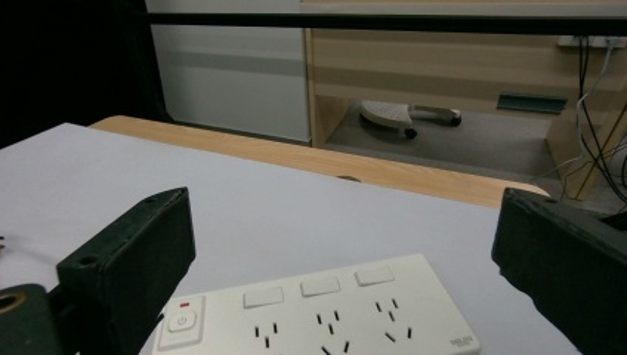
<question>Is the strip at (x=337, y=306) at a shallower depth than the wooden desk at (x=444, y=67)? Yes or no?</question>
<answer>yes</answer>
